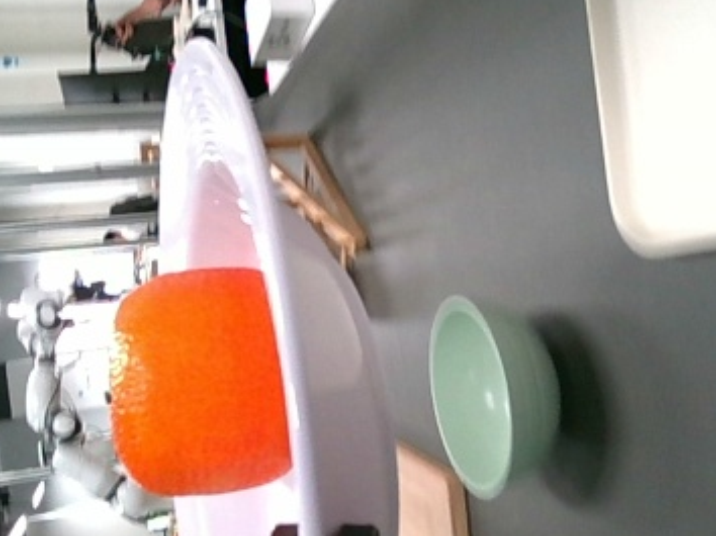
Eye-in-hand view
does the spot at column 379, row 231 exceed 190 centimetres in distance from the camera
No.
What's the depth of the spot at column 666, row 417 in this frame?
41.8 centimetres.
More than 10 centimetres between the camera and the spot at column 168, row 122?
Yes.
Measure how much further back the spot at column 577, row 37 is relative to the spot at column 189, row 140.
24.3 centimetres.
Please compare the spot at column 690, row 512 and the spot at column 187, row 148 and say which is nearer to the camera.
The spot at column 187, row 148.
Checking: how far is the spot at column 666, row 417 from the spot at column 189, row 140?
31.0 centimetres.
